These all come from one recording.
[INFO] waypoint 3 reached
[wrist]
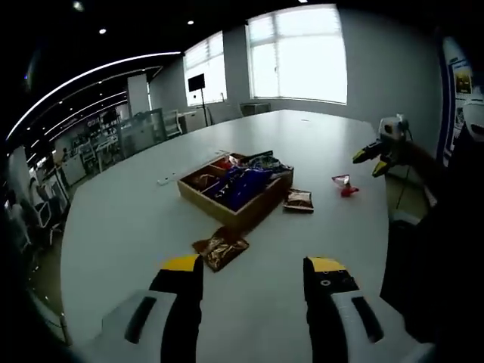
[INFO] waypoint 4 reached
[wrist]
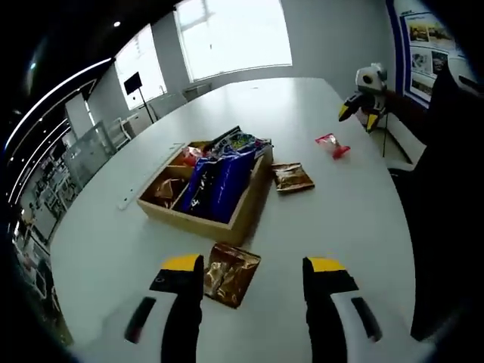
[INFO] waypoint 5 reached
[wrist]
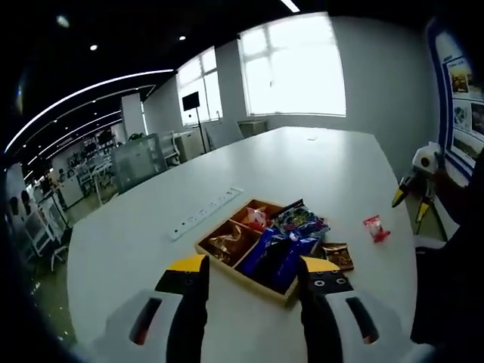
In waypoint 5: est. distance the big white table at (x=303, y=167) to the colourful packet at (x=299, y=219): 433 mm
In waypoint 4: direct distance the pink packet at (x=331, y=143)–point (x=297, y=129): 140 mm
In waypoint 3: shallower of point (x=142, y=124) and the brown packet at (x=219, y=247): the brown packet at (x=219, y=247)
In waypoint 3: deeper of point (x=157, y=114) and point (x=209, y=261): point (x=157, y=114)
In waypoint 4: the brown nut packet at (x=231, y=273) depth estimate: 162 mm
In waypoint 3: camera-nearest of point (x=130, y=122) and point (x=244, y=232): point (x=244, y=232)
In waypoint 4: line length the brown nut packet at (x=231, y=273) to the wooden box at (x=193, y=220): 80 mm
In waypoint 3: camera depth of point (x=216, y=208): 273 mm
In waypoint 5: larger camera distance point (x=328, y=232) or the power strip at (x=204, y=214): the power strip at (x=204, y=214)
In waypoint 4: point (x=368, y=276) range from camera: 126 mm
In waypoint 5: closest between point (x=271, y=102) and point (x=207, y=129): point (x=207, y=129)
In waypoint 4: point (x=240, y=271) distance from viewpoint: 164 mm
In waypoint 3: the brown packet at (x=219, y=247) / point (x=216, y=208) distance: 71 mm
